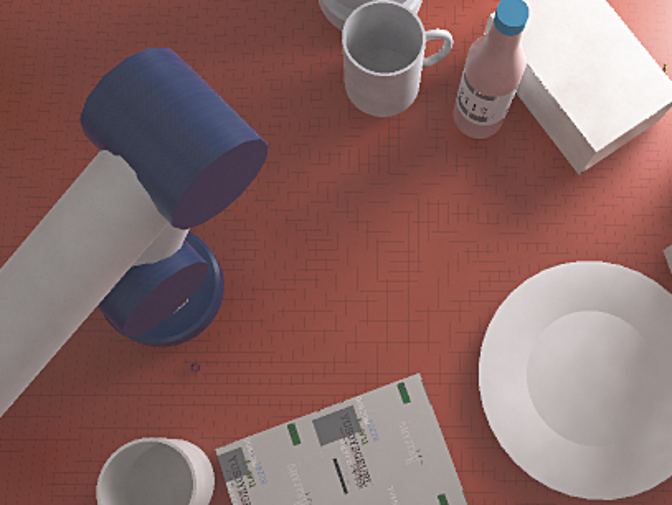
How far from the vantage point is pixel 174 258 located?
725 millimetres

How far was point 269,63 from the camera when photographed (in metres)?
0.96

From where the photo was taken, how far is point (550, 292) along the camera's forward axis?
87.4 centimetres

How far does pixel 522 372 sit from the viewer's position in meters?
0.86

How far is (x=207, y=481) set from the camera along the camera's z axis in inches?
32.14

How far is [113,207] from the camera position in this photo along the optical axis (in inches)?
24.75

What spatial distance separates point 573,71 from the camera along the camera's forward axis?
0.87 meters

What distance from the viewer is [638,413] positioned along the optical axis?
847 mm

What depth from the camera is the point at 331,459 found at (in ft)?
2.73
